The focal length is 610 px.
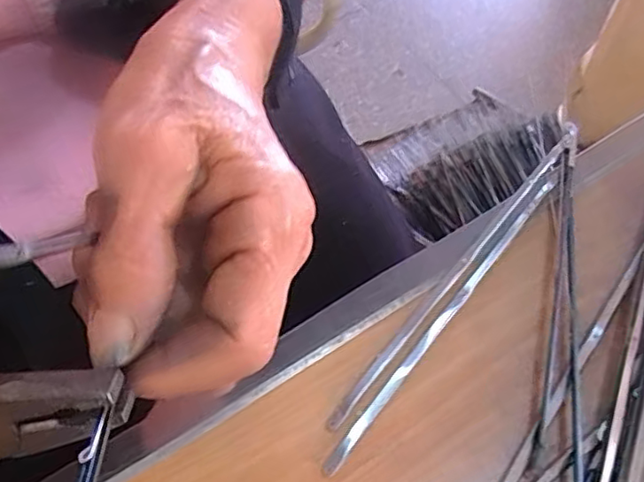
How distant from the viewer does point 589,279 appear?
0.28 meters

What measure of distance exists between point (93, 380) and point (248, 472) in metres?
0.10

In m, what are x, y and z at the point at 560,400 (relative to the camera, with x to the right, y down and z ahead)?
(0.095, 0.064, 0.243)

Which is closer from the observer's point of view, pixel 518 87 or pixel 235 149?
pixel 235 149

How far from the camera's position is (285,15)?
24.4 cm

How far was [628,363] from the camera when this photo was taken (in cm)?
24.6

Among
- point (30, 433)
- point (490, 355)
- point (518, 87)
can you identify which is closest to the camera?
point (30, 433)

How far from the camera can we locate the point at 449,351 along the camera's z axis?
0.835 feet

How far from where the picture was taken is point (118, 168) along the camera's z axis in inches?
6.65

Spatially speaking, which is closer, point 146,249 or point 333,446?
point 146,249

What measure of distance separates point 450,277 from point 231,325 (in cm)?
13.0

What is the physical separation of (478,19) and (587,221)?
1116mm

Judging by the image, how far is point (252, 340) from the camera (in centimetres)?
16.6

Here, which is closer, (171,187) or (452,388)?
(171,187)

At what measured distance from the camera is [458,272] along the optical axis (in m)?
0.27

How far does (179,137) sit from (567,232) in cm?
18.6

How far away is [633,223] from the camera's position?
0.947ft

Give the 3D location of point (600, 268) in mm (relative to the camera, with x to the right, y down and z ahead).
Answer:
(128, 13, 279)

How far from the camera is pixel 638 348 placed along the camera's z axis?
0.25 meters

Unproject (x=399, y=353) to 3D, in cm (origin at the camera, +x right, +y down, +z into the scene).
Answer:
(3.1, 4.5, 24.5)

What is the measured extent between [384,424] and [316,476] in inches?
1.29

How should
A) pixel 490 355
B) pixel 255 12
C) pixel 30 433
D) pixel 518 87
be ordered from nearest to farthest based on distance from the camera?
pixel 30 433
pixel 255 12
pixel 490 355
pixel 518 87

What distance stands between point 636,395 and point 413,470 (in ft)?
0.30
